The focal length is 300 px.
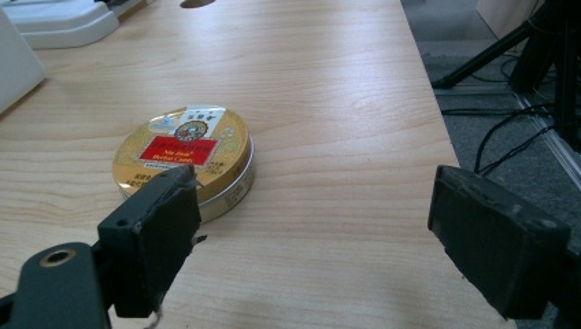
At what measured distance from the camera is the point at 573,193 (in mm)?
840

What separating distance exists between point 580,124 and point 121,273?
1.319 metres

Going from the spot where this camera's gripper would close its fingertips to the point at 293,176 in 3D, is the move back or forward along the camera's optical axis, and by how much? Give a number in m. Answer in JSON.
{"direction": "forward", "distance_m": 0.047}

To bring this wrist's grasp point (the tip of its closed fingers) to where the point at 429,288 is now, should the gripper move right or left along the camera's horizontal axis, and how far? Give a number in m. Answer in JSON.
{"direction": "right", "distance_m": 0.044}

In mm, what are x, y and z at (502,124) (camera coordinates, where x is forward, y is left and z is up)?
(1062, -762, 144)

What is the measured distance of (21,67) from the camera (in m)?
0.248

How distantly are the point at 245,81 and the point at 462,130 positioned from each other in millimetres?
1069

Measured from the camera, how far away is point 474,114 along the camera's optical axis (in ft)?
3.682

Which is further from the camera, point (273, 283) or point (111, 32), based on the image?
point (111, 32)

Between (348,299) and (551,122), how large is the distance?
51.89 inches

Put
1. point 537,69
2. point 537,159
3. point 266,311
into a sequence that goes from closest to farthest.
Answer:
1. point 266,311
2. point 537,159
3. point 537,69

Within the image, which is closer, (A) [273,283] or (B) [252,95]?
(A) [273,283]

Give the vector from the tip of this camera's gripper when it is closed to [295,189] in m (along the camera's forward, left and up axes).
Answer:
(0.040, 0.006, -0.007)

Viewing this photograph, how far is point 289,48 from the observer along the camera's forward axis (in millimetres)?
265

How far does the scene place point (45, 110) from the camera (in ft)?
0.783

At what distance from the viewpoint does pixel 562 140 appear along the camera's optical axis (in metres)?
0.980

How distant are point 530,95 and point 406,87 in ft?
4.305

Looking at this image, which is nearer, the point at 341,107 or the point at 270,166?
the point at 270,166

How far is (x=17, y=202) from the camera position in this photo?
16.9 cm

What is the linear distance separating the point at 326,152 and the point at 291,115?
4.3 cm

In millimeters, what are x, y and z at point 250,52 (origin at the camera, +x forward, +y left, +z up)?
(268, 36, 100)

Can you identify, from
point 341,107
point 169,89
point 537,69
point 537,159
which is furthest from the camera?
point 537,69

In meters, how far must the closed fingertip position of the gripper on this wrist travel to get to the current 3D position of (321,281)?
0.041

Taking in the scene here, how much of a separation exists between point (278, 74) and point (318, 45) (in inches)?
2.19

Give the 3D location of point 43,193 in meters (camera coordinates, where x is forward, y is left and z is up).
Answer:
(0.172, 0.143, -0.017)

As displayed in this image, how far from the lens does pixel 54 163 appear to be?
19.0 cm

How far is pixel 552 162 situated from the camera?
3.033 ft
